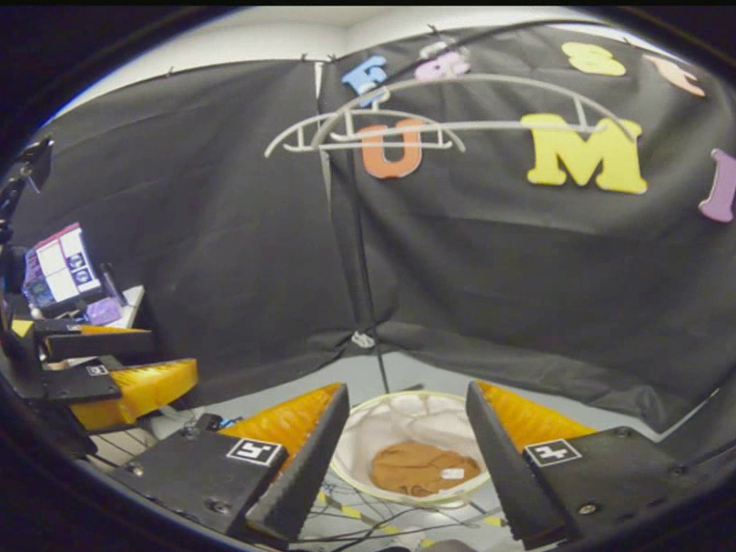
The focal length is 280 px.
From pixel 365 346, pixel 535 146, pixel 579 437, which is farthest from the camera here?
pixel 365 346

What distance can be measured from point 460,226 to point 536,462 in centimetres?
90.7

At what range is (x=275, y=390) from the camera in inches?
51.03

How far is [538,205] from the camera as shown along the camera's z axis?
68.4 centimetres

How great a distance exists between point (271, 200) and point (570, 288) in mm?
1132

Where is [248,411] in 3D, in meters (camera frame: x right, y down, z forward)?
(-0.652, 0.755, 1.148)

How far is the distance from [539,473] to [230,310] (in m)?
1.42

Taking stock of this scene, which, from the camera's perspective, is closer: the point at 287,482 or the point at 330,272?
the point at 287,482

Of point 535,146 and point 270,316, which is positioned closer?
point 535,146

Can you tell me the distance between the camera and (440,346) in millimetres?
1109

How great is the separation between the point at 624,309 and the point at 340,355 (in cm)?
124.5

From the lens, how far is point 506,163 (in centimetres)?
69.4

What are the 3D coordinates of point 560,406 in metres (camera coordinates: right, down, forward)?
(0.818, 0.620, 0.828)

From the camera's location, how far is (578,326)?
73.7cm

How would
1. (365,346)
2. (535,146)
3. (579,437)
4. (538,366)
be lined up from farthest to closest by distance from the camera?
(365,346) → (538,366) → (535,146) → (579,437)

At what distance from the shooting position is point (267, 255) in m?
1.10

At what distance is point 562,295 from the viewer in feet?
2.43

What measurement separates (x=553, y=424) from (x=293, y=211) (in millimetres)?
1049

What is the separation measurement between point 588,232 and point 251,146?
123.4cm

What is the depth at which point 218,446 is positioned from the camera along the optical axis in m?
0.07

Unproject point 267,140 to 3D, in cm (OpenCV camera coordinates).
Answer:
(-41.0, -60.4, 86.7)

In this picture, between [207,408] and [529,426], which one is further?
[207,408]

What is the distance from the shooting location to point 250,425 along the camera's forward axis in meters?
0.10
